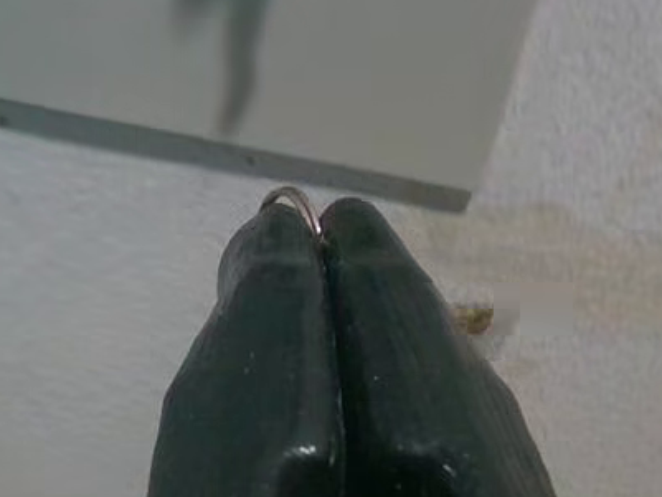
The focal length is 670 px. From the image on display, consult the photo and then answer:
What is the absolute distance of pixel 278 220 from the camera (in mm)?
89

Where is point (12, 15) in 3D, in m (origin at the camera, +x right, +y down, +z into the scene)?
(-0.103, -0.075, 0.201)

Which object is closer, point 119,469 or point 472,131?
point 472,131

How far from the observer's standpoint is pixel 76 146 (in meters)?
0.22

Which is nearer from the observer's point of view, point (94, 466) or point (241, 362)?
point (241, 362)

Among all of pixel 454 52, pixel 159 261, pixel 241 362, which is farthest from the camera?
pixel 159 261

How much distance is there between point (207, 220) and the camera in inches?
9.10

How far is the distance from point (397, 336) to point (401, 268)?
1.2cm

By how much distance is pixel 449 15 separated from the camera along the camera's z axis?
186mm

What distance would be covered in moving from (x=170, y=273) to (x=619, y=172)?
152 mm

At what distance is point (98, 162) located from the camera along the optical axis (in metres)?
0.23

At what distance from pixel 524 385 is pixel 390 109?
0.11 meters

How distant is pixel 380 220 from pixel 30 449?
27.2 cm

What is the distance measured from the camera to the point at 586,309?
0.763 ft

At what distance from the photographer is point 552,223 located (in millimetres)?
217

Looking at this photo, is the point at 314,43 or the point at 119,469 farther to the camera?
the point at 119,469

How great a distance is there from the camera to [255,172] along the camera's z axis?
0.717 feet

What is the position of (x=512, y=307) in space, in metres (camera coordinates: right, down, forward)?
(0.060, 0.019, 0.235)

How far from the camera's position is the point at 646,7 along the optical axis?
0.18 meters

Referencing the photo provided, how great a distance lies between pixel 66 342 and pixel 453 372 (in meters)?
0.24

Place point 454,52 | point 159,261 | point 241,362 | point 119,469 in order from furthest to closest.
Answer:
1. point 119,469
2. point 159,261
3. point 454,52
4. point 241,362

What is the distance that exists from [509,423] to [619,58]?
15.5cm

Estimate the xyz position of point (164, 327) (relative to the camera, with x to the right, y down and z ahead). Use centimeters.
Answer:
(-6.5, 3.1, 25.8)
